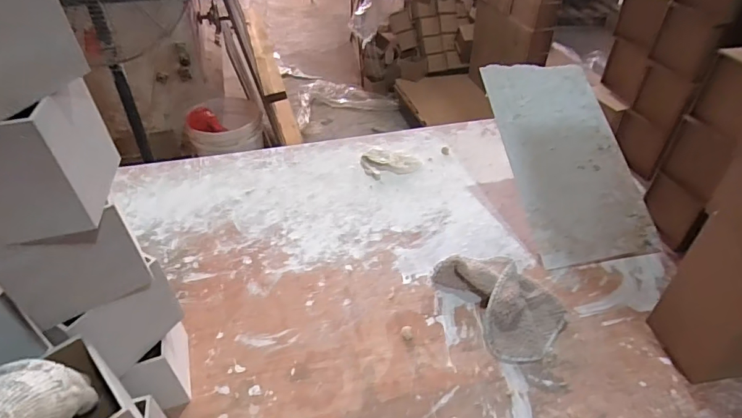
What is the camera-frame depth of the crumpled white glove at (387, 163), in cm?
102.3
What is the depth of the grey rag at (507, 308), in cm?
72.9
